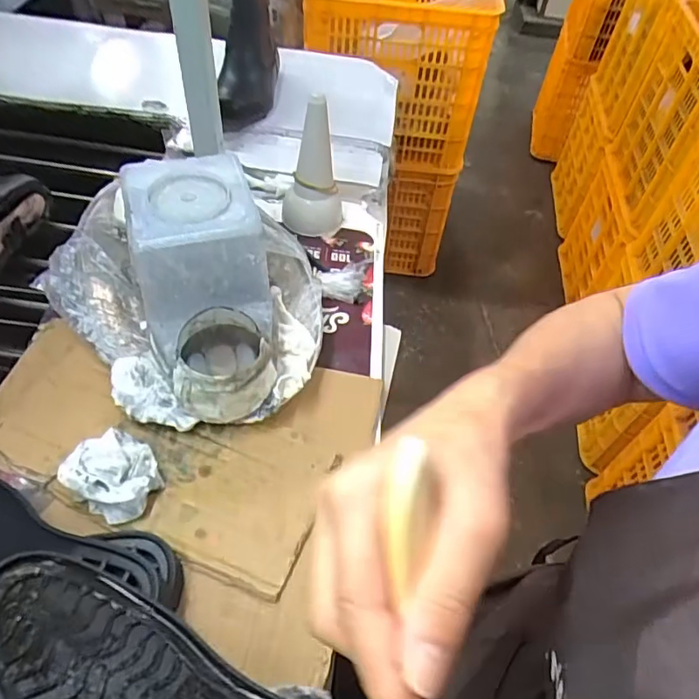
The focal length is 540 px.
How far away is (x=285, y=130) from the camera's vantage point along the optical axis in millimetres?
759

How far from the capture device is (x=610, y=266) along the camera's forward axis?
1.41 metres

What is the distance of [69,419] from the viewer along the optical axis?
43.5cm

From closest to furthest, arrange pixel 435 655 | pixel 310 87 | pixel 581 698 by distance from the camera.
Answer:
pixel 435 655, pixel 581 698, pixel 310 87

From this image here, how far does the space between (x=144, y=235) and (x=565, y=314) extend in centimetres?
29.9

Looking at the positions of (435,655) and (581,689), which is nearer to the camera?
(435,655)

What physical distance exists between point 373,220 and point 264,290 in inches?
9.50

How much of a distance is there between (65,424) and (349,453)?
8.90 inches

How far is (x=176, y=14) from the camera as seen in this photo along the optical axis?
536 mm

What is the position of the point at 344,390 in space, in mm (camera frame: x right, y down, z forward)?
(-4, 36, 483)

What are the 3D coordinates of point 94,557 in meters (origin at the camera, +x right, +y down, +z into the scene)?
(-0.155, 0.127, 0.329)

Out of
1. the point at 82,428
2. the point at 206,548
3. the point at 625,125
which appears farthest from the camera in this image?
the point at 625,125

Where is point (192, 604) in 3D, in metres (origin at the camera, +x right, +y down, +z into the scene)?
(-0.105, 0.170, 0.362)

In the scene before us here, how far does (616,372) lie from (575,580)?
0.486ft

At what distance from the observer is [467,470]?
0.667 feet

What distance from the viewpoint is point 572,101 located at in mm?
1902

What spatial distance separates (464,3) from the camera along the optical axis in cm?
102.9

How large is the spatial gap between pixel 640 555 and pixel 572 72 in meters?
2.04

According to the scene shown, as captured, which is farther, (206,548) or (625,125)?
(625,125)

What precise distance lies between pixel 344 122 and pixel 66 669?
0.82 meters

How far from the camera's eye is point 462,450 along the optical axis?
209 mm

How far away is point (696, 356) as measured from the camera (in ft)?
0.98

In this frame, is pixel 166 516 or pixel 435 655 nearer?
pixel 435 655
